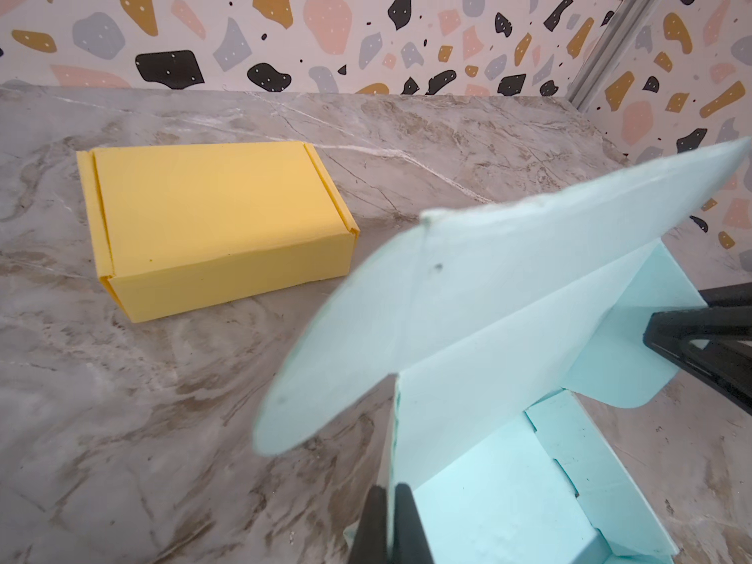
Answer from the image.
[INFO] width of the yellow box at 216,223: 11 centimeters
[INFO] the yellow box at 216,223 depth value: 21 centimeters
[INFO] measured distance the paper box at 536,493 to the yellow box at 216,223: 26 centimeters
